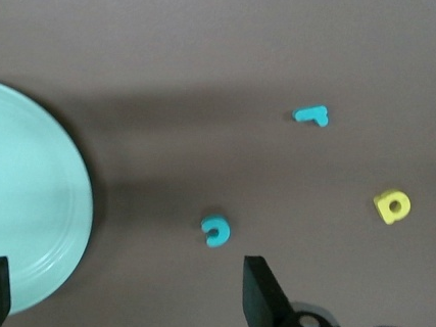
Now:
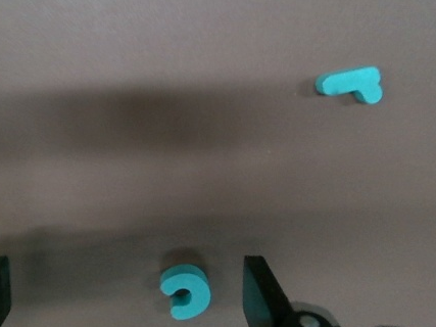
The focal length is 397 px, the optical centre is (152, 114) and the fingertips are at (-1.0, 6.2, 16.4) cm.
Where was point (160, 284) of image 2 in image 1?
[201, 224]
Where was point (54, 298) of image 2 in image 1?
[139, 226]
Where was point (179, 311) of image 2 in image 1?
[211, 241]
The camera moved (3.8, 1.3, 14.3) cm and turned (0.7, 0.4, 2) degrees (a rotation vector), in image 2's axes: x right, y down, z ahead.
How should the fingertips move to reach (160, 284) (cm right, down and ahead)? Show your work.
Match in image 1: (201, 224)
Lens distortion: small
Without the rotation = (201, 224) rotated by (-0.7, -0.4, -2) degrees = (202, 227)
Disparity in y = 227 − 284 = -57 px
Pixels from centre = 227 − 114 = 113 px
Depth = (focal length × move down − pixels from centre × move ahead) ÷ disparity = (397 × 1.3 − 113 × 14.3) ÷ (-57) = (516.1 − 1615.9) ÷ (-57) = -1099.8 ÷ (-57) = 19.3 cm
Right of the camera = (x − centre x) × depth ÷ focal length = (160 − 152) × 19.3 ÷ 397 = 0.4 cm
Down from the camera = (y − centre y) × depth ÷ focal length = (284 − 114) × 19.3 ÷ 397 = 8.3 cm
Offset = (right, down, depth) − fingertips = (0.4, 8.3, 19.3) − (-1.0, 6.2, 16.4) = (1.4, 2.1, 2.9) cm
Between the fingers? no
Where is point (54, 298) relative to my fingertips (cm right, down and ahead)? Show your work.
Match in image 1: (139, 226)
Lens distortion: small
Without the rotation = (139, 226) rotated by (-0.7, -0.4, -2) degrees = (140, 232)
Disparity in x = 140 − 54 = 86 px
Pixels from centre = 140 − 152 = -12 px
Depth = (focal length × move right − pixels from centre × move ahead) ÷ disparity = (397 × 3.8 − (-12) × 14.3) ÷ 86 = (1508.6 − (-171.6)) ÷ 86 = 1680.2 ÷ 86 = 19.5 cm
Right of the camera = (x − centre x) × depth ÷ focal length = (54 − 152) × 19.5 ÷ 397 = -4.8 cm
Down from the camera = (y − centre y) × depth ÷ focal length = (298 − 114) × 19.5 ÷ 397 = 9.0 cm
Offset = (right, down, depth) − fingertips = (-4.8, 9.0, 19.5) − (-1.0, 6.2, 16.4) = (-3.8, 2.8, 3.1) cm
Between the fingers? no
